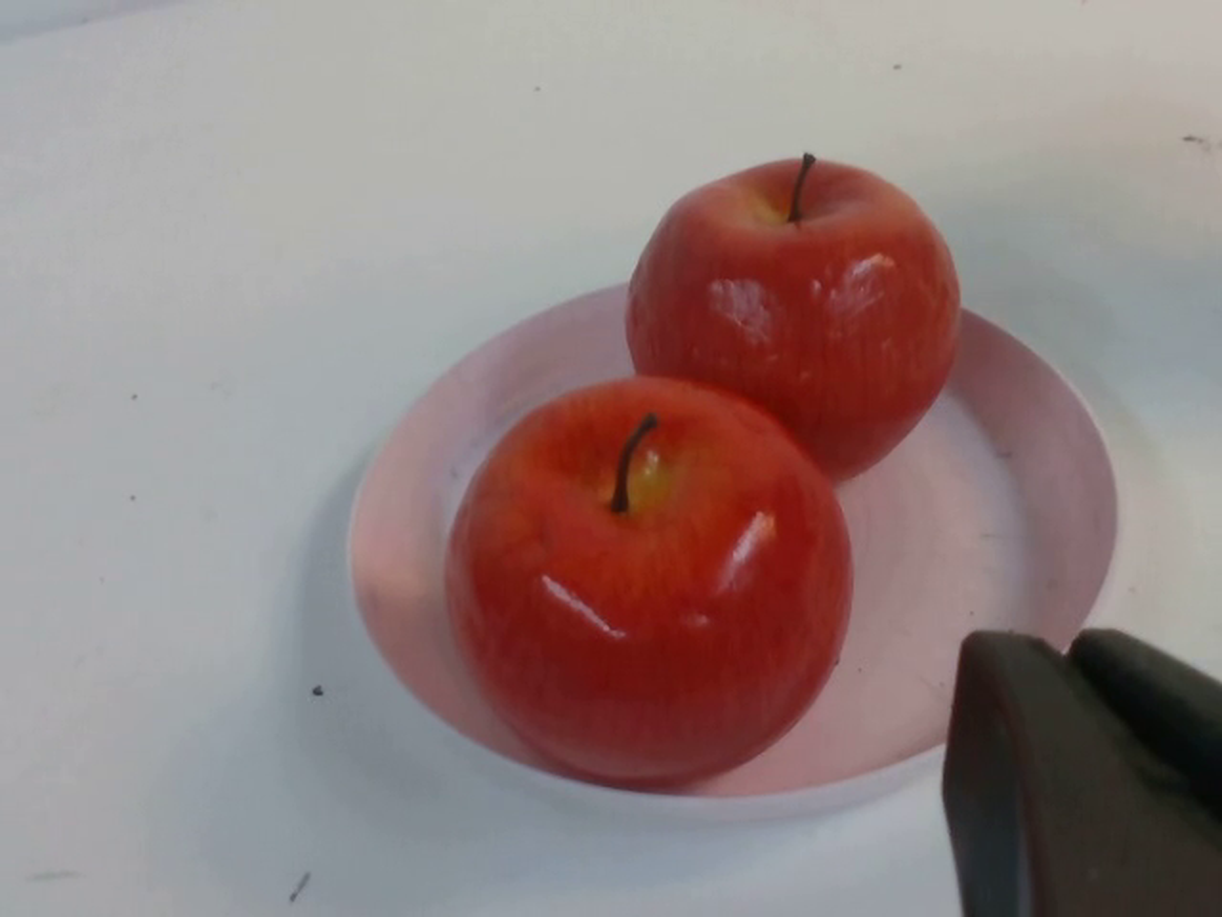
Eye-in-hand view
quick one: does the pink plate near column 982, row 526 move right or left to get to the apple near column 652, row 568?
Left
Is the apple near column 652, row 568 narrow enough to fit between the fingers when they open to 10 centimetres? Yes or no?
Yes
